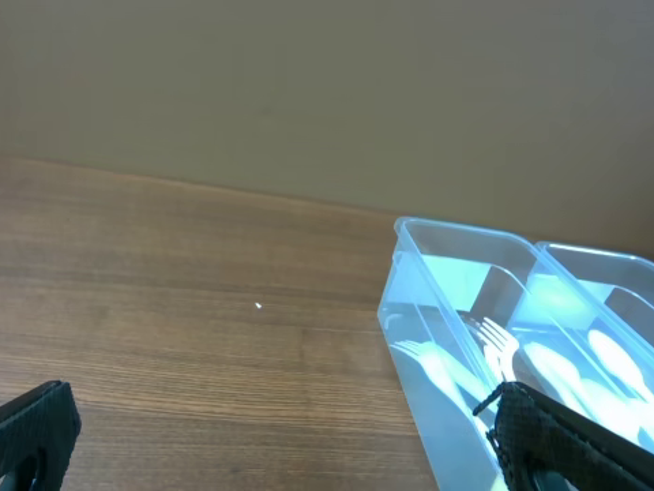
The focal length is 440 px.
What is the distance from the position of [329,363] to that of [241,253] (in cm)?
17.0

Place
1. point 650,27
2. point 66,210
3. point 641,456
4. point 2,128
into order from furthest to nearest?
point 650,27 > point 2,128 > point 66,210 > point 641,456

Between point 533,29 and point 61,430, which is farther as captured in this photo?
point 533,29

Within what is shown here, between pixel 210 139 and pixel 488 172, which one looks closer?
pixel 210 139

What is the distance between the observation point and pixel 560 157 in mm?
654

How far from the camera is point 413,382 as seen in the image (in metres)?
0.331

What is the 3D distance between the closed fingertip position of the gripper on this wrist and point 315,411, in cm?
23.4

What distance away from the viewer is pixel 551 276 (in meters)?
0.399

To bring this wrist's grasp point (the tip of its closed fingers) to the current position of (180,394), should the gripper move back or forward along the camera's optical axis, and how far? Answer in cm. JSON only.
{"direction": "forward", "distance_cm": 20.1}

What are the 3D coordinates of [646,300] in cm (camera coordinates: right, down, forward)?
(30.3, 5.3, 44.5)

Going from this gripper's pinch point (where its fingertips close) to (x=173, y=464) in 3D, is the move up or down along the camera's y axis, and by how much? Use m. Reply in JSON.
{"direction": "down", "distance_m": 0.095}

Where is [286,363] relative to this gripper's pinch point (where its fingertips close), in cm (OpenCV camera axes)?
(-2.3, 5.9, 25.3)

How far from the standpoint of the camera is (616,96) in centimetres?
61.5

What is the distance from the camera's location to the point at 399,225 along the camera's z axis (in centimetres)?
38.8

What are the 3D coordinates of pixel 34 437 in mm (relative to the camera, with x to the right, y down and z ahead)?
(-54, 35, 76)

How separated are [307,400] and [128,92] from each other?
0.419 m

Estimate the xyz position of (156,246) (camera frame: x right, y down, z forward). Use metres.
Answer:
(-0.177, 0.001, 0.443)

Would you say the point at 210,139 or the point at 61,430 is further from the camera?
the point at 210,139

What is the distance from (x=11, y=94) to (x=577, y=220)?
0.811 meters

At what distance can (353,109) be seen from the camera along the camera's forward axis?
1.869 feet

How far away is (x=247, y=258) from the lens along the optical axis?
46.5cm

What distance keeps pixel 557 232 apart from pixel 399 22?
0.424m

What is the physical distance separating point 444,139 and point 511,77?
108 millimetres

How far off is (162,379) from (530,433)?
272 mm

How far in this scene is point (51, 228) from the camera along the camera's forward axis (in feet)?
1.389

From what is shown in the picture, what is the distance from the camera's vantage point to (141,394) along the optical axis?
0.286m

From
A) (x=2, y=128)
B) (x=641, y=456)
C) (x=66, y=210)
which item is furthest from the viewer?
(x=2, y=128)
